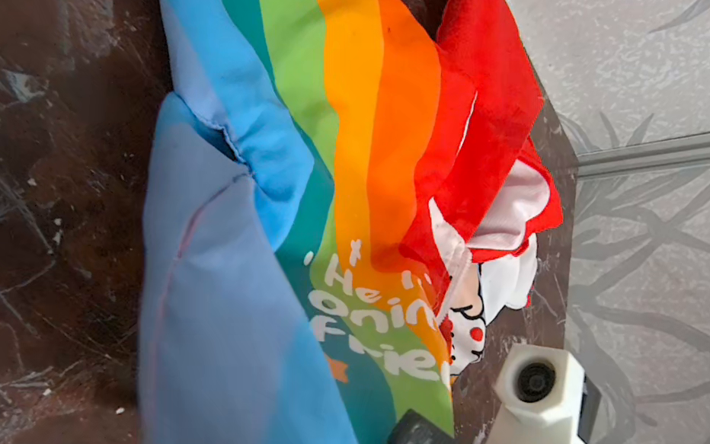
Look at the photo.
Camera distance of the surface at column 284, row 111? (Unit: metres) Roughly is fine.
0.26 metres

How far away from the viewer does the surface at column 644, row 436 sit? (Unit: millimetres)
706 millimetres

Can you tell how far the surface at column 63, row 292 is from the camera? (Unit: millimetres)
205 millimetres

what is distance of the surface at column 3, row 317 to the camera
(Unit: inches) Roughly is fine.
7 inches

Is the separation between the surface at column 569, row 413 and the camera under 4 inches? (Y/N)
N

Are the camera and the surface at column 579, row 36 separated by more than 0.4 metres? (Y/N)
Y

